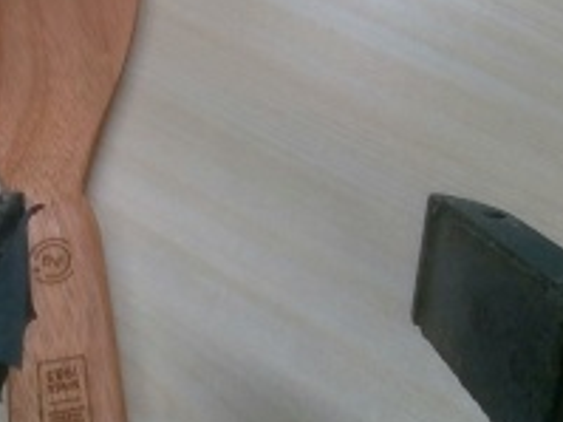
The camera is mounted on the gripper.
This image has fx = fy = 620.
Guess how far the spatula located at (26, 32) is from the lens. Reply in plain English.
About 17.0 cm from the camera.
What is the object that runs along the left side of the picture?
A wooden utensil, probably a spatula
Now determine: the point at (55, 236) or the point at (332, 9), which is farther from the camera? Reply in plain English.
The point at (332, 9), by depth.
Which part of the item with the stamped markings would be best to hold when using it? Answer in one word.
Handle
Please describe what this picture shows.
A reddish-brown wooden utensil with stamped markings lies on a pale, wood-grained surface, with the dark fingers of a gripper at the left and right edges.
the depth at the point at (287, 4)? Reply in plain English.
Somewhere near 20.1 cm.
